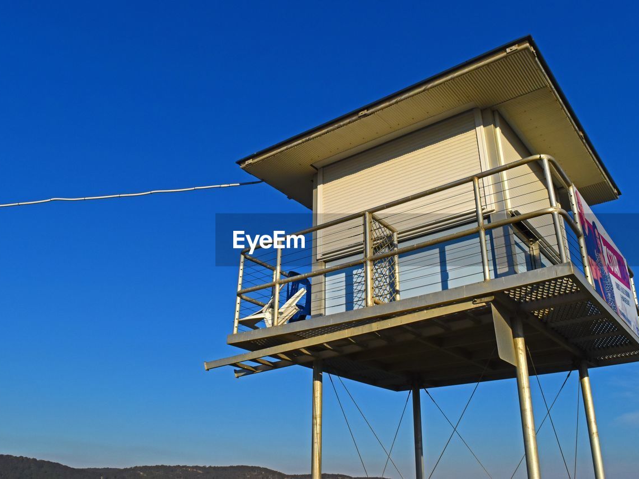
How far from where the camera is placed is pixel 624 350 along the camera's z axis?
33.2ft

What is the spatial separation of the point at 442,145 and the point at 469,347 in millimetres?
3681

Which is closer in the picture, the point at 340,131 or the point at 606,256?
the point at 606,256

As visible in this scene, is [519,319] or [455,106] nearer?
[519,319]

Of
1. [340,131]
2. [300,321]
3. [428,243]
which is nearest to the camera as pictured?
[428,243]

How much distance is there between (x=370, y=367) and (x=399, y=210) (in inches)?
124

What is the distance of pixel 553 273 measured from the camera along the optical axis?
6904 millimetres

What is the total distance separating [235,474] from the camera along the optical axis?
153 ft

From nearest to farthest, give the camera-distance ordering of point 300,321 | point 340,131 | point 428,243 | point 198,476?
point 428,243 < point 300,321 < point 340,131 < point 198,476

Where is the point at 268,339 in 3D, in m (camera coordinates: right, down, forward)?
(-0.85, 1.67, 9.82)

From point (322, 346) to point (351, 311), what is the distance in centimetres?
102

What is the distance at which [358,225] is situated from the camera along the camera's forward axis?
1102 cm

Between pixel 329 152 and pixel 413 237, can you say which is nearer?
pixel 413 237

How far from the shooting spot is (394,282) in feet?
31.7

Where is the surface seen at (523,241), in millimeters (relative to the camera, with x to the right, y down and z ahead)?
(3247, 36, 9374)

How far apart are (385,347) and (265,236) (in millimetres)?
2964

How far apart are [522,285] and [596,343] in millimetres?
3638

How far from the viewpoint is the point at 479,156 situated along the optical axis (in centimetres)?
1007

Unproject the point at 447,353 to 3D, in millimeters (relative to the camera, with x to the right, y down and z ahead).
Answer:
(2235, 2001, 10293)

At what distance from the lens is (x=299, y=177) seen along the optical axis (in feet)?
42.8

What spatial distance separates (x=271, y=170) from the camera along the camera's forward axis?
41.8 feet

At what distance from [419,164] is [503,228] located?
2.54 m

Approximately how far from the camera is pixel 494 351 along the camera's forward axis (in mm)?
10429
